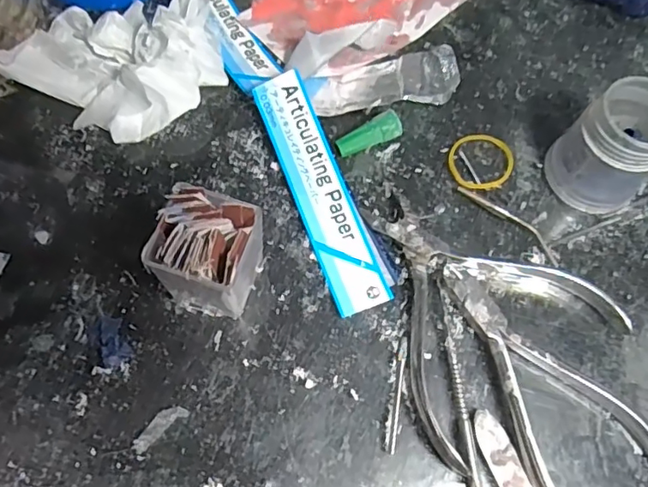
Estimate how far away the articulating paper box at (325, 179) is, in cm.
25.2
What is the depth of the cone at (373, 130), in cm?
26.9
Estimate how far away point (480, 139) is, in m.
0.271
